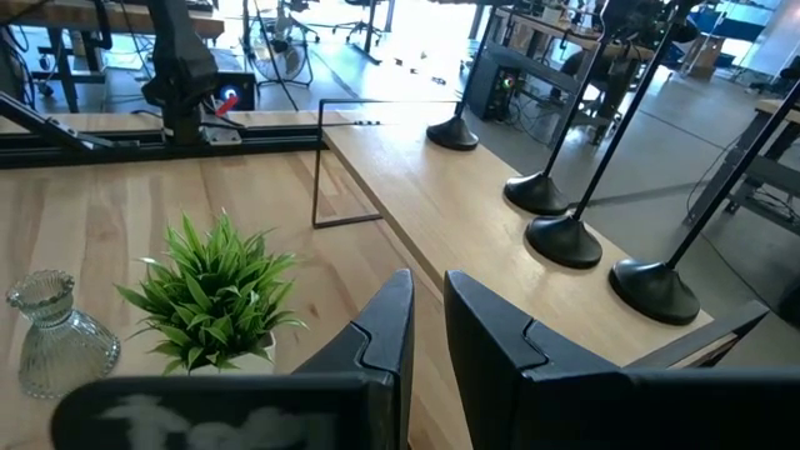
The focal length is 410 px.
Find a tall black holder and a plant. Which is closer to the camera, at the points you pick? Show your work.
Tall black holder: at (648, 286), depth ≈ 32.2 cm
Plant: at (213, 299), depth ≈ 27.4 cm
Compare the depths: 27.4 < 32.2
Closer to the camera: plant
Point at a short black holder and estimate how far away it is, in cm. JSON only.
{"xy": [451, 135], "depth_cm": 51.2}
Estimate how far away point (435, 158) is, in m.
0.480
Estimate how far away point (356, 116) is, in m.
0.540
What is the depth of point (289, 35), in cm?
357.5
